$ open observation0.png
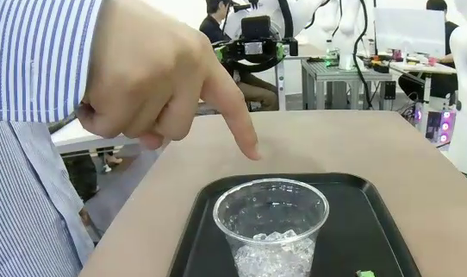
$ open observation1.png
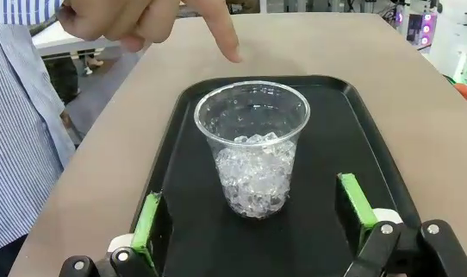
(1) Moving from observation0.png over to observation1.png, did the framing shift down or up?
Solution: down
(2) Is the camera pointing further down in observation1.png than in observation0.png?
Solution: yes
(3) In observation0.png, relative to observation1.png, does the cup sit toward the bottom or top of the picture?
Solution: bottom
